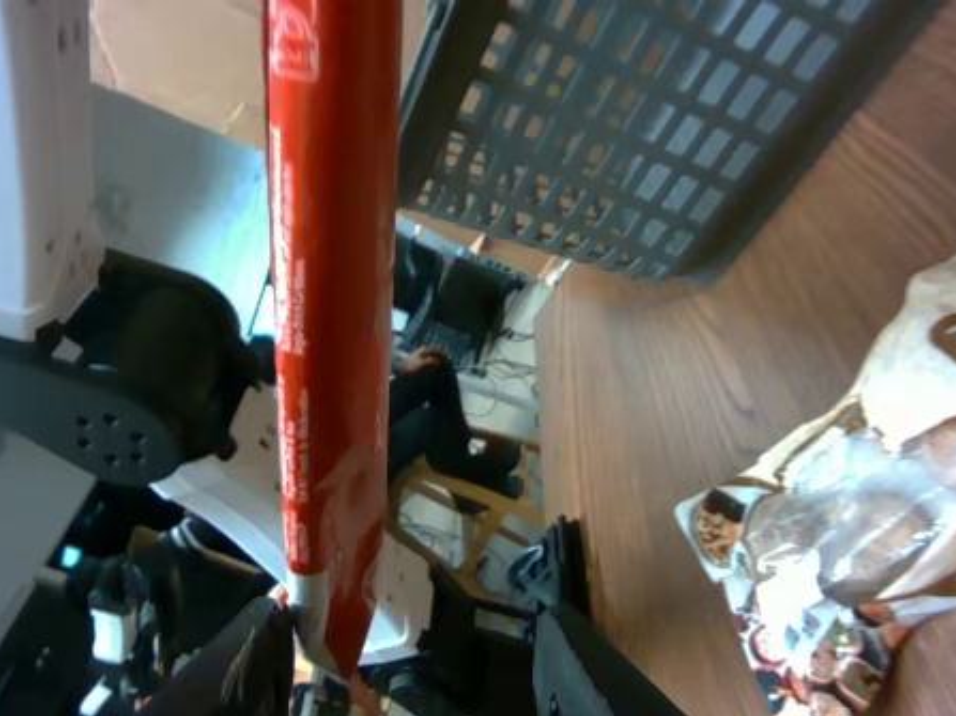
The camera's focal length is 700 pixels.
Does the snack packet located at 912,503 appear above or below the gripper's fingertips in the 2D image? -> The snack packet located at 912,503 appears above the gripper's fingertips in the 2D image.
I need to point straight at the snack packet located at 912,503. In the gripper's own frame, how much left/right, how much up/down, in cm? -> You'd move 20.0 centimeters to the right and 9.1 centimeters down.
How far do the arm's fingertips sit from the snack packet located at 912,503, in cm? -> The snack packet located at 912,503 is 27.5 centimeters away.
